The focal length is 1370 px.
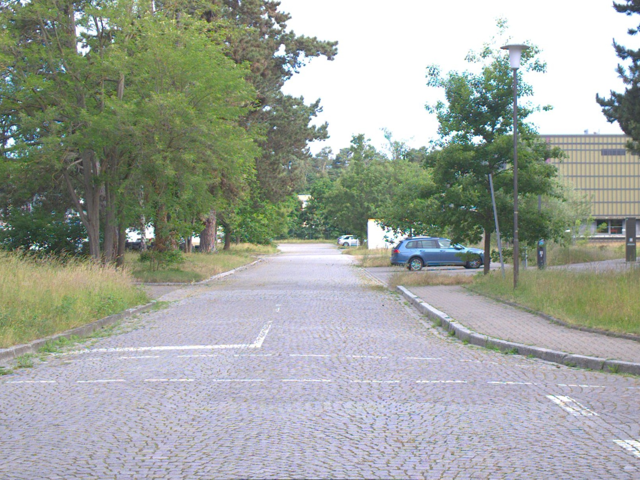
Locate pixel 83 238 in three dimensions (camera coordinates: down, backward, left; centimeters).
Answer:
(-6, -4767, 826)

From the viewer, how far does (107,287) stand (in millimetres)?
26077

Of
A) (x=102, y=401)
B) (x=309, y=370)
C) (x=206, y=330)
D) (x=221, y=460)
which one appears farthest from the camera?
(x=206, y=330)

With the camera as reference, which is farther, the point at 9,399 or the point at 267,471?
the point at 9,399

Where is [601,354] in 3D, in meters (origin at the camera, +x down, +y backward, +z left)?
(1.46, -17.58, -3.60)

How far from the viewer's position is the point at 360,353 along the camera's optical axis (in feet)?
57.3

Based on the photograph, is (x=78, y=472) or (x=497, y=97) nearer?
(x=78, y=472)

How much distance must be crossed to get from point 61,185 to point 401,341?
32.2m

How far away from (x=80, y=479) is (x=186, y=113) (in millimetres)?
38562

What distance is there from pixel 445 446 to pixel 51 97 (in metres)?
37.3

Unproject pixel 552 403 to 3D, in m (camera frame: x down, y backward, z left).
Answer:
(1.47, -12.42, -2.10)

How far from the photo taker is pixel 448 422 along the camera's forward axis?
11062 mm

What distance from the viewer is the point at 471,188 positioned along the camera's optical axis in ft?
126

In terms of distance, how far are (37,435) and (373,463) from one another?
273 centimetres

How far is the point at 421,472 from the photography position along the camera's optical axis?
8661mm

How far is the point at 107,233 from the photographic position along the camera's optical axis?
152ft

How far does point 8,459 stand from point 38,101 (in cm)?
3642

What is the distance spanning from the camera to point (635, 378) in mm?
15768

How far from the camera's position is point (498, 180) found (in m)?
40.9

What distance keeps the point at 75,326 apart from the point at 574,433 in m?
12.7

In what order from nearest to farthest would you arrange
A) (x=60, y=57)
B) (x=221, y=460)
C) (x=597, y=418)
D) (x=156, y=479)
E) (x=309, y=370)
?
(x=156, y=479) < (x=221, y=460) < (x=597, y=418) < (x=309, y=370) < (x=60, y=57)

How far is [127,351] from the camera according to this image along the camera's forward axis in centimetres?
1781

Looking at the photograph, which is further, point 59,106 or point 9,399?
point 59,106
